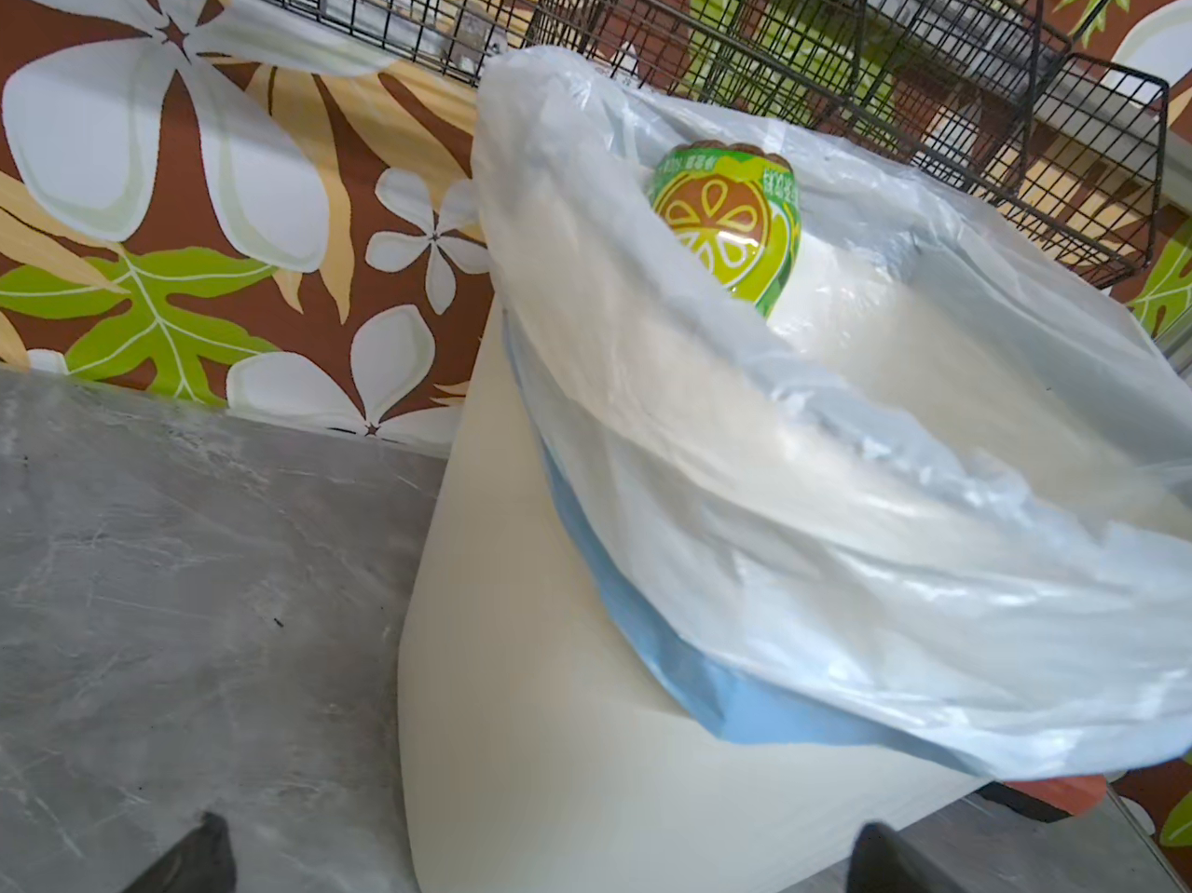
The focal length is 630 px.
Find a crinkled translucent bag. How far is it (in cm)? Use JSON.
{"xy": [922, 526], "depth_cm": 8.7}
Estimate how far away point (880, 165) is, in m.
0.280
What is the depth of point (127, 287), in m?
0.439
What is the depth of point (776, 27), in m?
0.394
